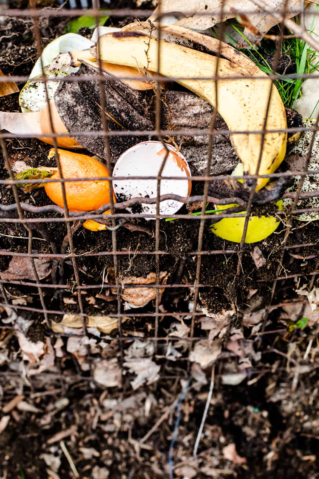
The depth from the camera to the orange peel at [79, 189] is 37.4 cm.
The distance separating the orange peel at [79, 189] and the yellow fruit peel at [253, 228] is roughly 12.5 cm.
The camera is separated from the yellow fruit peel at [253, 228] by 38.7 cm.
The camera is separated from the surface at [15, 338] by 51.0 cm.
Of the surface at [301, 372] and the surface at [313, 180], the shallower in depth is the surface at [313, 180].
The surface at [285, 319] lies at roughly 50.2 cm from the camera.
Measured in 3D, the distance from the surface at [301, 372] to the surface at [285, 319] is 7.8 cm.
